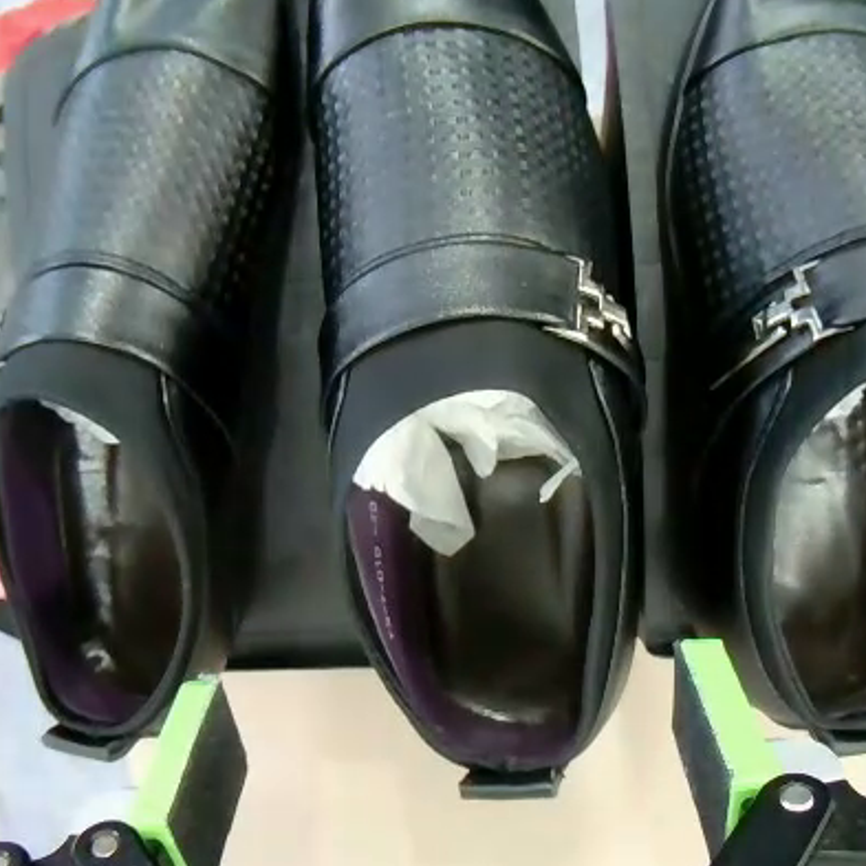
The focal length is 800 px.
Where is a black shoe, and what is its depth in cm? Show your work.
Pixel: (461, 172)
Endpoints: (321, 347), (629, 333)
Apparent size = √((629 - 321)² + (347 - 333)²) = 308 px
Physical size ≈ 7.5 cm
Depth = focal length × physical size / apparent size = 800 × 7.5 / 308 = 19.5 cm
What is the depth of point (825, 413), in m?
0.18
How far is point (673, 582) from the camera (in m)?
0.28
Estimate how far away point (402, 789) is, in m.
0.36
